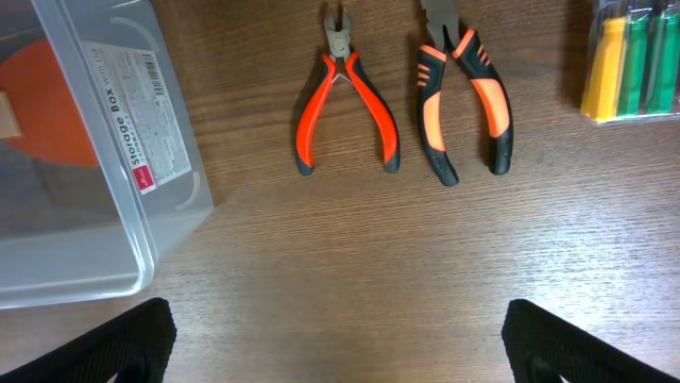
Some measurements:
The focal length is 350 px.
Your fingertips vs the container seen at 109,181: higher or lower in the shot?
In the shot, the fingertips appear lower than the container seen at 109,181.

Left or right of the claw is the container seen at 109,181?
Left, judging by the image.

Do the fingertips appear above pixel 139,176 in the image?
No.

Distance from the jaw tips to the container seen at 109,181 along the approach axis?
About 0.085 meters along the axis.

